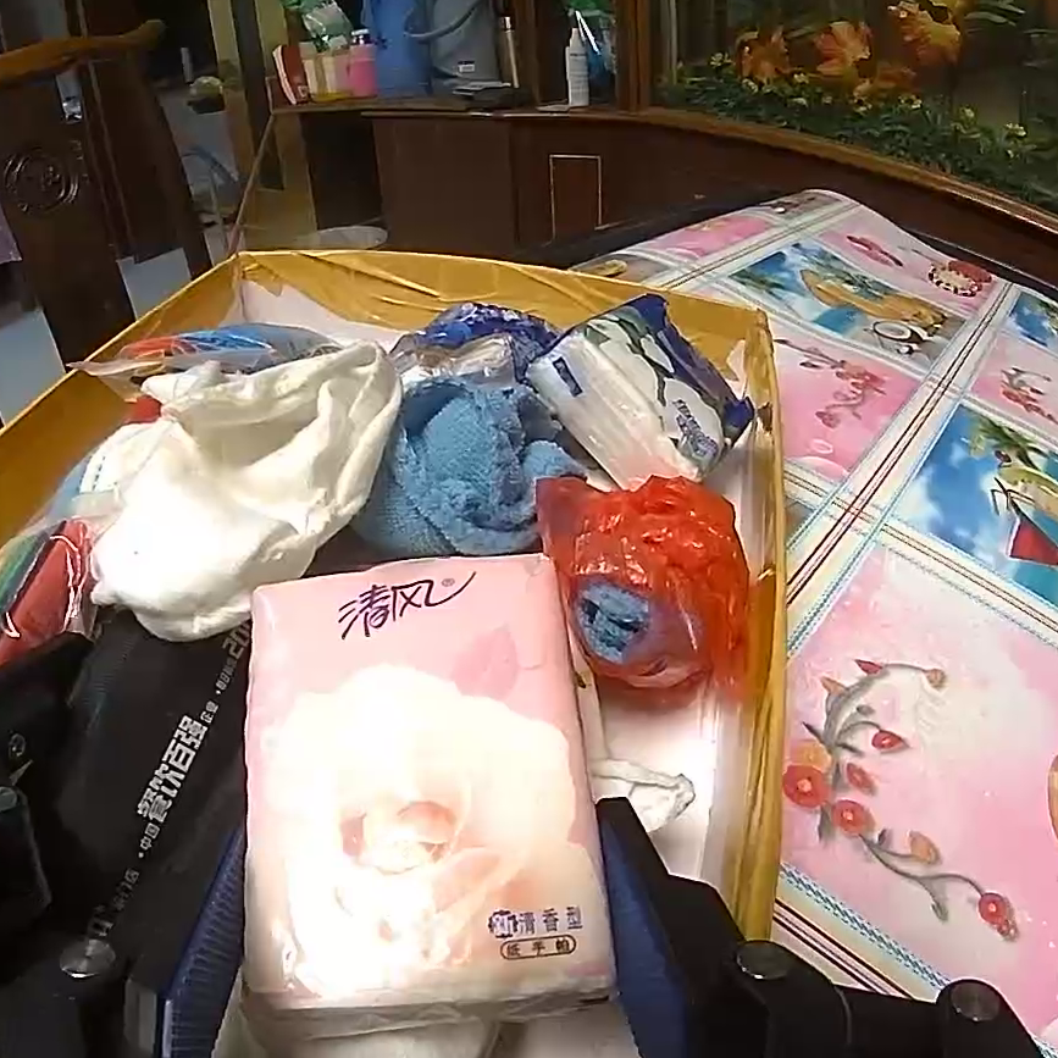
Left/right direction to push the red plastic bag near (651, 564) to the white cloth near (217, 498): left.
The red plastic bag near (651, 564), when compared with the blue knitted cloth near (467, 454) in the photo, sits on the right.
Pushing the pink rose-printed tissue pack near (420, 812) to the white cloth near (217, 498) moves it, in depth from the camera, farther
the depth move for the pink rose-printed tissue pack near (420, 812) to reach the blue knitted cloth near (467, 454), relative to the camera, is farther
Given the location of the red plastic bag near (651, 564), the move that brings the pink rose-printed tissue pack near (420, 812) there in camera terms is 4.9 cm to the right, 3.9 cm up and 4.9 cm forward.
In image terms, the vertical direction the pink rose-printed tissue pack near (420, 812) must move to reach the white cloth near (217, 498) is up.
